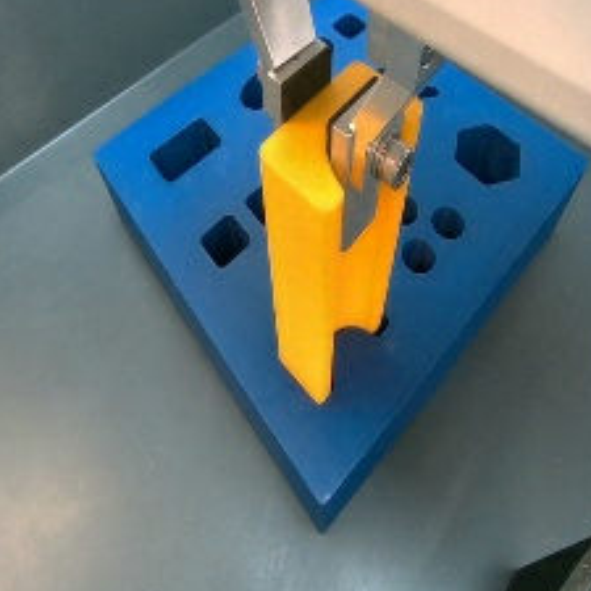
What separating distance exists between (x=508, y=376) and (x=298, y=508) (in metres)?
0.140

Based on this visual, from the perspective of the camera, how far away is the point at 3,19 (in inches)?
12.24

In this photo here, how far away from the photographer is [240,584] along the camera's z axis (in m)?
0.209

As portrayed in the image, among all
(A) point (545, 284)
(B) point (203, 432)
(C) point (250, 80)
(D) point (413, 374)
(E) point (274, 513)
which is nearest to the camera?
(D) point (413, 374)

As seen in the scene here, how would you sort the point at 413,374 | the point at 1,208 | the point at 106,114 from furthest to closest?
the point at 106,114, the point at 1,208, the point at 413,374

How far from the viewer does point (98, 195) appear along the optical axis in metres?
0.329

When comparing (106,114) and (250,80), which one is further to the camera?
(106,114)

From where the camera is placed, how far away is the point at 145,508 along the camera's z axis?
226 mm

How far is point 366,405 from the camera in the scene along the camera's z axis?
194mm

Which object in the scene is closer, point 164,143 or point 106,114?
point 164,143

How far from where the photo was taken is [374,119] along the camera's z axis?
0.109m

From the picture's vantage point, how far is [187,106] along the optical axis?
290 mm

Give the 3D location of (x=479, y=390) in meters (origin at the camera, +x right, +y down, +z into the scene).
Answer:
(0.111, 0.043, 0.245)

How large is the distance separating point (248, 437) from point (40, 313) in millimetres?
163

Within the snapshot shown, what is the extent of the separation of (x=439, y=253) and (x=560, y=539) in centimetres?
12.7

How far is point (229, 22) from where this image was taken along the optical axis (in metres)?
0.423

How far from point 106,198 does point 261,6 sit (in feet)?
0.835

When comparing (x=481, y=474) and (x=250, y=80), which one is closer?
(x=481, y=474)

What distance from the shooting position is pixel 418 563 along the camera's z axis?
20.8 cm

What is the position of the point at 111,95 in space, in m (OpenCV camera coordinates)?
(-0.171, -0.140, 0.380)

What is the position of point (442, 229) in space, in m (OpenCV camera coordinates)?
(0.092, -0.031, 0.253)

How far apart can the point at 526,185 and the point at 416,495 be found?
0.507 feet

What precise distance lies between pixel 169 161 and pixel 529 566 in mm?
274
